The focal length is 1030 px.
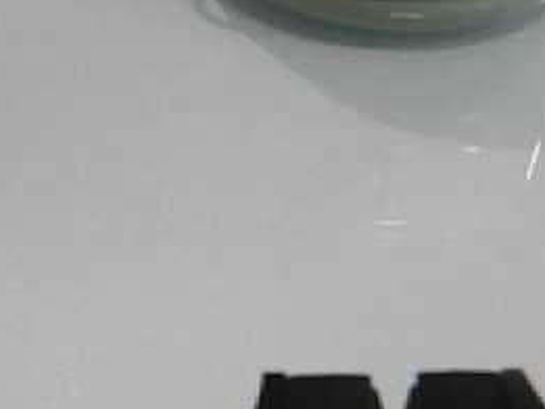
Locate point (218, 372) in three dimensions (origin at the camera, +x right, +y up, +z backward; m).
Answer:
(-0.020, -0.063, -0.392)

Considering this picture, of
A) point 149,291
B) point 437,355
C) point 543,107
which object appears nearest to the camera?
point 437,355

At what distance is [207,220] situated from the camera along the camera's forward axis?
459 millimetres

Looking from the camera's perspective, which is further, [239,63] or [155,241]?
[239,63]

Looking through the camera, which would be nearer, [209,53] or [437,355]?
[437,355]

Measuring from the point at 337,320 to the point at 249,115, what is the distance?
15.0 centimetres

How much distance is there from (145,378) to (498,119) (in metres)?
0.24

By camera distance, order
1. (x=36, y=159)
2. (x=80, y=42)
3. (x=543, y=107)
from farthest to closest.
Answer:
1. (x=80, y=42)
2. (x=543, y=107)
3. (x=36, y=159)

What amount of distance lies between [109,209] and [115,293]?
0.175 feet

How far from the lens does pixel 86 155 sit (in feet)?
1.62

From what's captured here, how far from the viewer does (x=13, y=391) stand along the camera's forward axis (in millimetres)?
387

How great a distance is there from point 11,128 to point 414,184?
0.643 ft

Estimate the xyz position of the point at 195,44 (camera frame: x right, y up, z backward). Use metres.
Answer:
(-0.043, 0.089, -0.576)

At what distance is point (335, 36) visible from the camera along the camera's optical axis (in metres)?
0.59

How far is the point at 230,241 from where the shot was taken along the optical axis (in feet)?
1.47

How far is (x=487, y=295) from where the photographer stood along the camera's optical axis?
420 millimetres

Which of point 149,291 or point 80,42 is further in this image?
point 80,42

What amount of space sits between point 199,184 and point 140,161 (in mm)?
33

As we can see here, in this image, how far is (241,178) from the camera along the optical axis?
1.585 ft

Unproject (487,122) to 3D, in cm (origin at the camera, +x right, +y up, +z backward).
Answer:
(11.1, 4.2, -52.1)

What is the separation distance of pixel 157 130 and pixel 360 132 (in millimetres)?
100

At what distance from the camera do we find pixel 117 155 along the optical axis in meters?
0.50

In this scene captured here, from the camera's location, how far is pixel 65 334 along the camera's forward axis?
0.41 m
